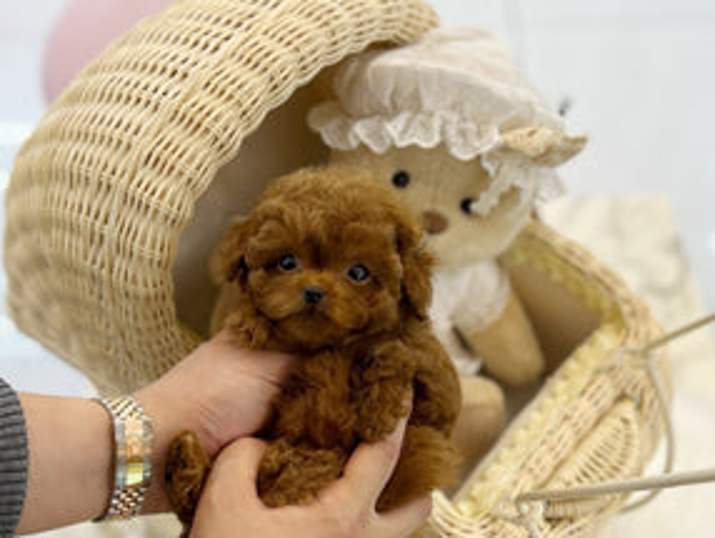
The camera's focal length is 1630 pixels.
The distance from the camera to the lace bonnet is 36.3 in.
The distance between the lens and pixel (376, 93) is 36.7 in.
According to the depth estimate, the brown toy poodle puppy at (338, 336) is 32.8 in from the camera.
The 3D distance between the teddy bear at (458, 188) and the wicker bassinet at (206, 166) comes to 6.5 in.
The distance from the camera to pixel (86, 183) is 35.0 in.
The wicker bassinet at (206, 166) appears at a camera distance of 34.0 in.
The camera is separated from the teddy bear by 37.4 in.
